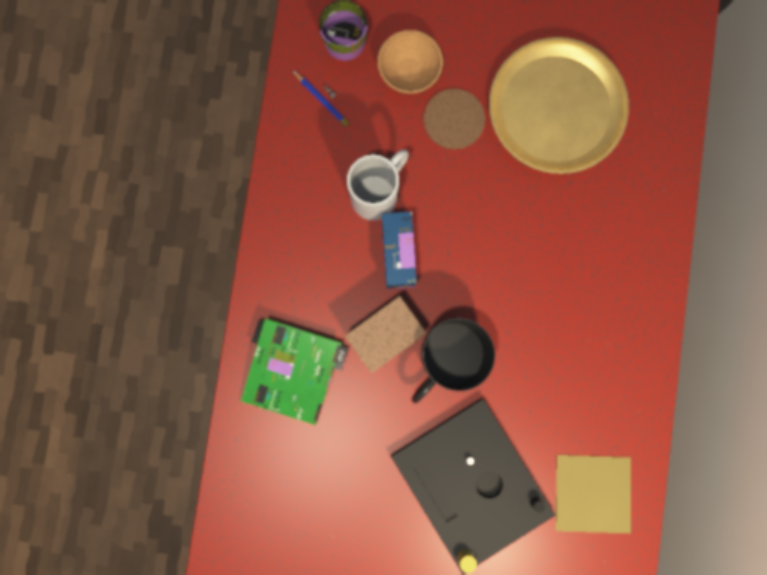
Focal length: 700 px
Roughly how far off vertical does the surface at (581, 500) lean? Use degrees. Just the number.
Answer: 90
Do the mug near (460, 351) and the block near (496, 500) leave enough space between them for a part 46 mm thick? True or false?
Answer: False
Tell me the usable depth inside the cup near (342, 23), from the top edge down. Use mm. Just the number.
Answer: 56
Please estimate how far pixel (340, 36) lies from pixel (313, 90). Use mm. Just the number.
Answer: 95
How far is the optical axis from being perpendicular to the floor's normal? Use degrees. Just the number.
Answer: 85
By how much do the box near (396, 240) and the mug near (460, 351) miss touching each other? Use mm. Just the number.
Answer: 64
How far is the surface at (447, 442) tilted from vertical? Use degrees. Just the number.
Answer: 90
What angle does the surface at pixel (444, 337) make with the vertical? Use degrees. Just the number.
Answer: 90
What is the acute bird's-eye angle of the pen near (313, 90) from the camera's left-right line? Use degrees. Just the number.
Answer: 45
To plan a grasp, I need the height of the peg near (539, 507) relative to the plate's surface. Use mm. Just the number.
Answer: 29
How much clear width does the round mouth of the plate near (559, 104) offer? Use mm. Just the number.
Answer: 197
